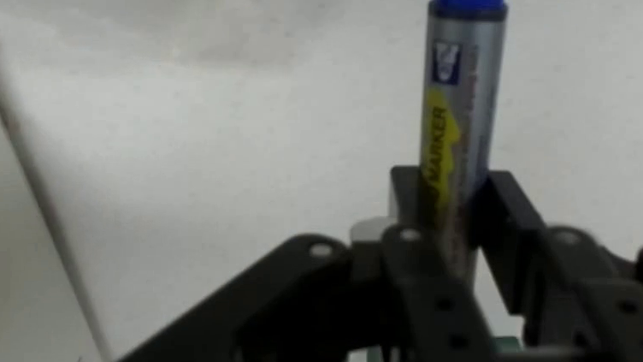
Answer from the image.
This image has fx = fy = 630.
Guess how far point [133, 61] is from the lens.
Approx. 338 mm

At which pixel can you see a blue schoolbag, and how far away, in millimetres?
Blue schoolbag not found

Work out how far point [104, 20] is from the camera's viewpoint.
Approx. 323 mm

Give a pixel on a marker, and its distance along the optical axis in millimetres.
[463, 90], 144 mm

